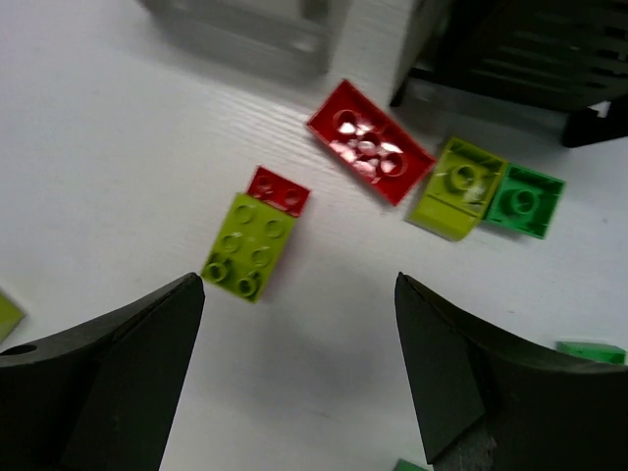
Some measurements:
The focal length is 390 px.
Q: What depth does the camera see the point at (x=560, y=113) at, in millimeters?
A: About 211 millimeters from the camera.
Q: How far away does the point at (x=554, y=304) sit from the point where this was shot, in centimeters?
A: 22.4 centimeters.
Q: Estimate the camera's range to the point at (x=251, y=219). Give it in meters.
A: Around 0.185 meters.
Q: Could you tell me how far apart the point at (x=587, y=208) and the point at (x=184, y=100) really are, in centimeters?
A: I'd say 23.9 centimeters.
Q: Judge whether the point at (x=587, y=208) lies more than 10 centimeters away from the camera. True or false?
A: True
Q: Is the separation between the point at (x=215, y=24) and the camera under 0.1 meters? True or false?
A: False
